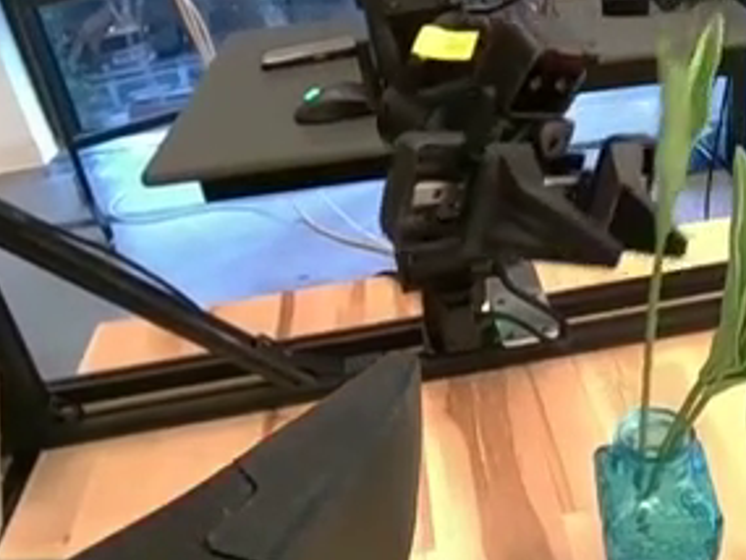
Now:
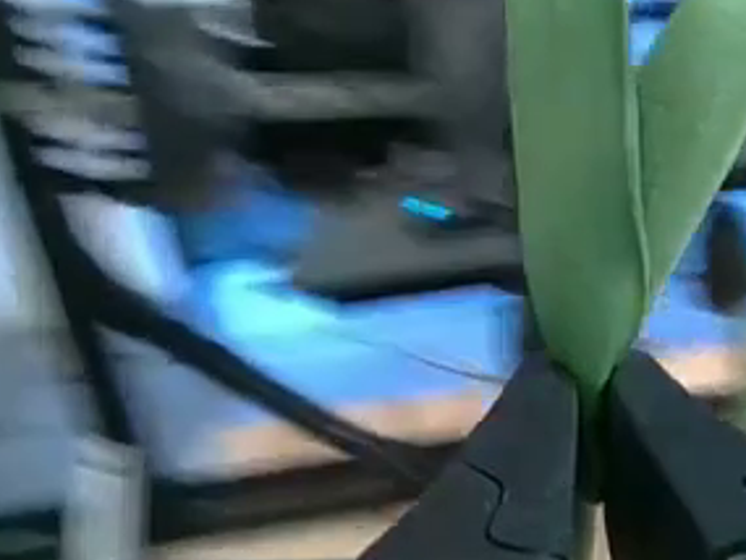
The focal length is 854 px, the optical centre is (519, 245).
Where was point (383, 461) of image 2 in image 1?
[258, 363]
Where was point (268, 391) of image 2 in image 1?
[131, 289]
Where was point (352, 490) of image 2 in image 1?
[228, 390]
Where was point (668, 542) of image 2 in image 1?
on the gripper
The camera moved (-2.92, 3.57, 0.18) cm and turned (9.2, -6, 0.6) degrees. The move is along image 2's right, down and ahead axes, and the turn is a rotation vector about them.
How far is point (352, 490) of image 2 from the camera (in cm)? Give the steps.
Match in image 1: (228, 390)
Lens distortion: small
Without the rotation = (228, 390) rotated by (-9.2, 6, -0.6) degrees = (317, 532)
Disparity in y = 532 - 490 = 42 px
Pixels from centre = 532 - 245 = 287 px
Depth = (focal length * move down - pixels from centre * move ahead) / disparity = (854 * 3.57 - 287 * 0.18) / 42 = (3048.78 - 51.66) / 42 = 2997.12 / 42 = 71.4 cm
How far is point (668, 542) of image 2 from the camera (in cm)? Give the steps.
Match in image 1: it moves with the camera, so can't triangulate
Depth by eye ≈ 7.1 cm
